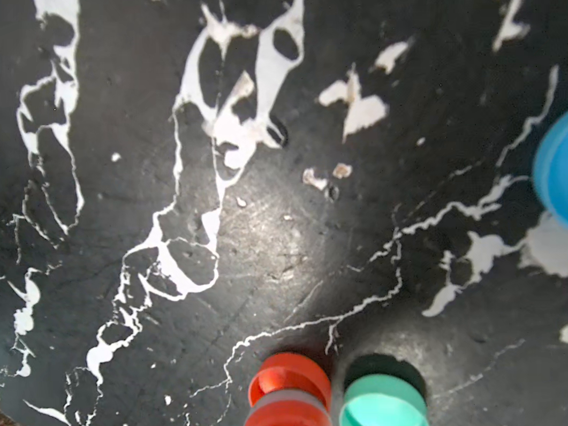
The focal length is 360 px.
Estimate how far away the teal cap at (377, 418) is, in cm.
10.9
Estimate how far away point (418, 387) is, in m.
0.109
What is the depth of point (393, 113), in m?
0.082
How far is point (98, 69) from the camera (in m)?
0.095
